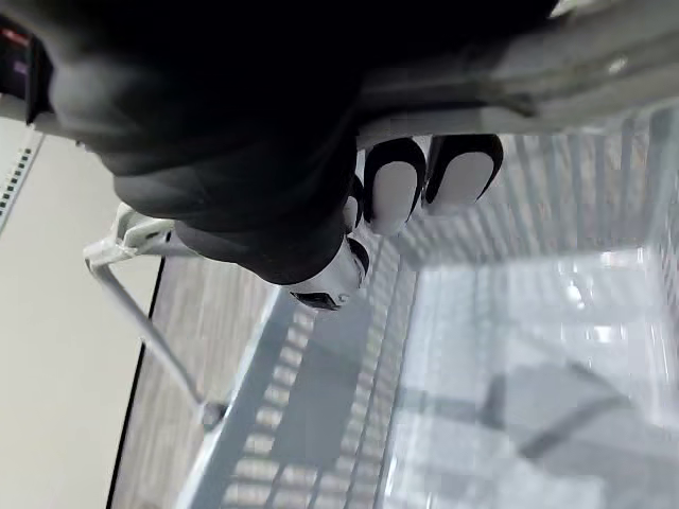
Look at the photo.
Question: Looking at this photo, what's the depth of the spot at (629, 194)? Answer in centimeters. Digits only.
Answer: 21.5

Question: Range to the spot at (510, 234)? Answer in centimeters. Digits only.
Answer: 28.5

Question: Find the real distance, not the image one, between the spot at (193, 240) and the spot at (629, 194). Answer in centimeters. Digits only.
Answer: 27.8

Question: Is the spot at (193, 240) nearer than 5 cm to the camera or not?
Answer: nope

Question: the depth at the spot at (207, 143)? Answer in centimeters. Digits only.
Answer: 4.8

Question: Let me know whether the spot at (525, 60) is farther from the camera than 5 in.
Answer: nope

